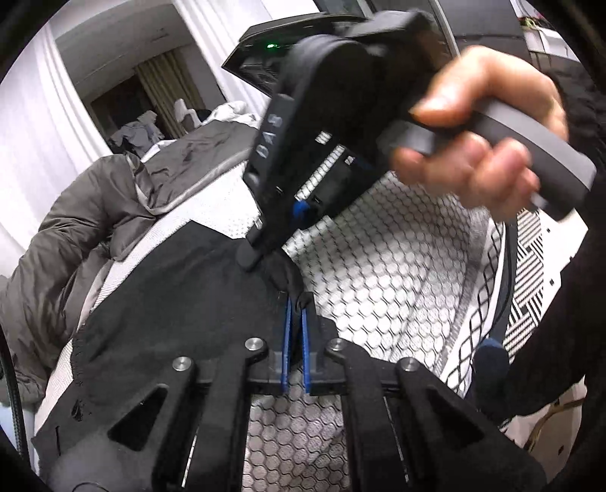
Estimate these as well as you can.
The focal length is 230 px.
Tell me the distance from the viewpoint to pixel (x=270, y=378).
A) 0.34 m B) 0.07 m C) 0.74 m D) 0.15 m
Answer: B)
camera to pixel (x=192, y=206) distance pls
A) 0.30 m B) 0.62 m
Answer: B)
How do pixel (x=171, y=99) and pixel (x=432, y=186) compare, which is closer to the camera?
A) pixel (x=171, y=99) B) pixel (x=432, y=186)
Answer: B)
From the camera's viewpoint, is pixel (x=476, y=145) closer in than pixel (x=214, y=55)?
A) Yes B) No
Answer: A)
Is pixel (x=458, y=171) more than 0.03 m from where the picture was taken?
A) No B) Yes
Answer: B)
